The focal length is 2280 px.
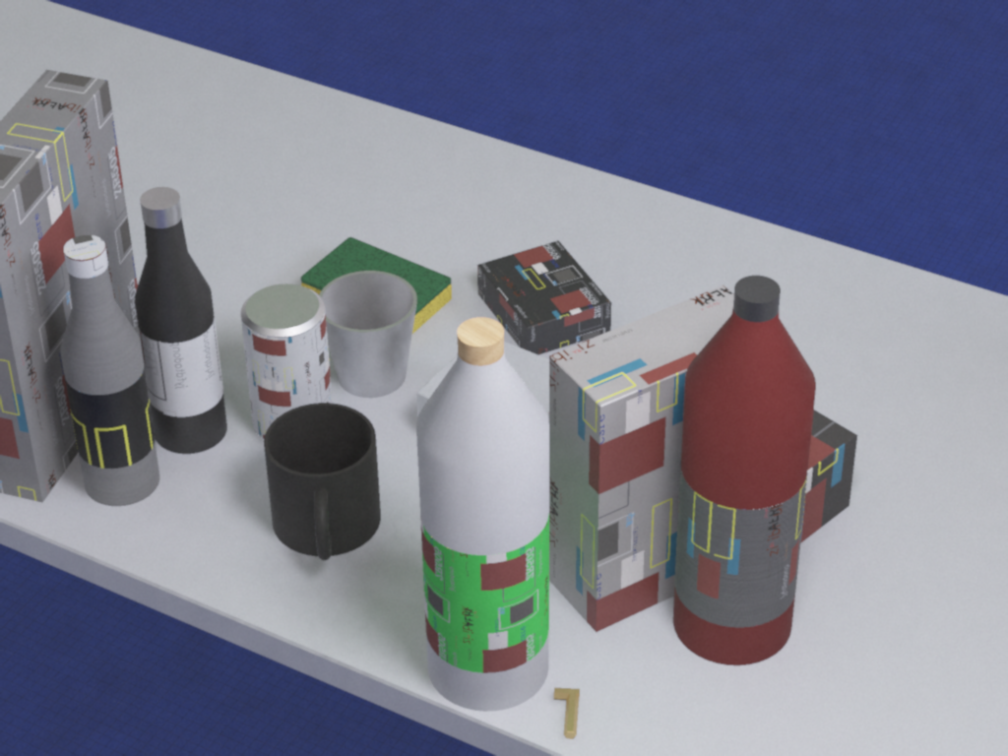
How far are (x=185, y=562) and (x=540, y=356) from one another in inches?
13.16

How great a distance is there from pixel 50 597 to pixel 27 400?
41.19 inches

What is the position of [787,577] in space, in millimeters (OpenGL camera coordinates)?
(201, -141, -1614)

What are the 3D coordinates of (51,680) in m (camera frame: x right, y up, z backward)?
(-0.522, -0.349, -2.627)

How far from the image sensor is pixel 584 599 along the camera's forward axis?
167.5 centimetres

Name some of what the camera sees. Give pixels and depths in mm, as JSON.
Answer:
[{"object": "can", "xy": [284, 351], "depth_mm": 1771}, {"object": "bottle", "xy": [106, 384], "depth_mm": 1709}]

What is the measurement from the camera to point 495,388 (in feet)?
4.796

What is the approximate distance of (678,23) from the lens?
3.724 meters

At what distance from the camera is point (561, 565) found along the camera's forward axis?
1.689m

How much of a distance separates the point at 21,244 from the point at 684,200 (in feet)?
2.216

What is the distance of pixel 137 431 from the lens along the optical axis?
1.752 m

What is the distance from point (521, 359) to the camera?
184.6cm

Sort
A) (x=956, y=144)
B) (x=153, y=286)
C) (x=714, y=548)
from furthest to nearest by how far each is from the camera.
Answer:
(x=956, y=144)
(x=153, y=286)
(x=714, y=548)

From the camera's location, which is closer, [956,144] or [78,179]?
[78,179]

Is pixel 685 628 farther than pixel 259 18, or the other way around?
pixel 259 18

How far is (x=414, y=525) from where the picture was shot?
1.768 m

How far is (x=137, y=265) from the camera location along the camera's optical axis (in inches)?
79.92

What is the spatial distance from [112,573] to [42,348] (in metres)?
0.180
